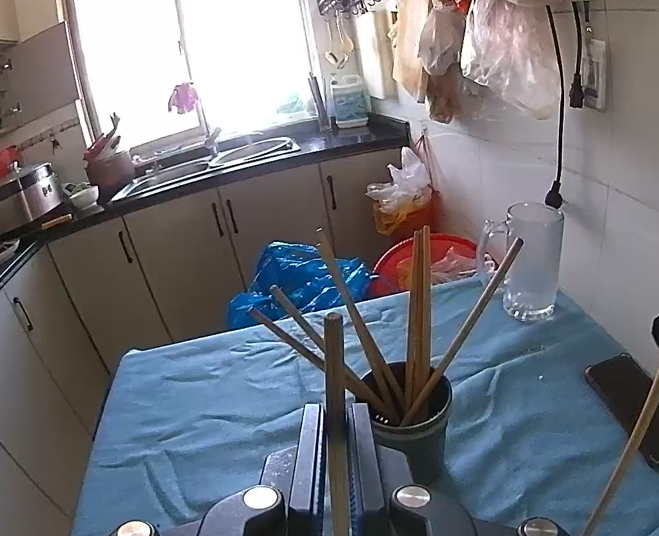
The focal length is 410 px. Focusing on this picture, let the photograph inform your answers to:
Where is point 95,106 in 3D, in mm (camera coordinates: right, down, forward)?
(-1151, -828, 1691)

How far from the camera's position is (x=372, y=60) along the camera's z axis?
147.8 cm

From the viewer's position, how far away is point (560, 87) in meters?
0.589

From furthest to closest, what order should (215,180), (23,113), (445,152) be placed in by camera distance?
(23,113) > (215,180) > (445,152)

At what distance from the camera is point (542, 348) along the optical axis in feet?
1.563

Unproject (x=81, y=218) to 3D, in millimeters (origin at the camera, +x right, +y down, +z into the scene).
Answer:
(-921, -204, 1327)

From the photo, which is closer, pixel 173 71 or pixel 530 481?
pixel 530 481

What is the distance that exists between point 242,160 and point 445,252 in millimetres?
857

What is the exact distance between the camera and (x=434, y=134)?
122.1 centimetres

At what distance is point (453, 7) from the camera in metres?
0.757

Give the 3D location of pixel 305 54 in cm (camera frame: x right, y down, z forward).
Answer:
(-12.0, -105.1, 182.3)

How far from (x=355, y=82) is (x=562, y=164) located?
4.113 ft

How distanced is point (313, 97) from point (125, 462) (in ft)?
5.831

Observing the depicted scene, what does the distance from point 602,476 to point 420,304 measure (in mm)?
257

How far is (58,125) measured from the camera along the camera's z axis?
63.04 inches

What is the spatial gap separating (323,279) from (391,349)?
0.323 m

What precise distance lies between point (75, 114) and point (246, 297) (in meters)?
1.494

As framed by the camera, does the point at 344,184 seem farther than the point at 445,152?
Yes

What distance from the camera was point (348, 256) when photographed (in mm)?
1605

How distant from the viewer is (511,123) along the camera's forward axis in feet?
2.634

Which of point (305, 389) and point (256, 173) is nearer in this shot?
point (305, 389)

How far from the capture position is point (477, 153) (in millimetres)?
990

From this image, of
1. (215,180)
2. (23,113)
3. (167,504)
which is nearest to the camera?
(167,504)
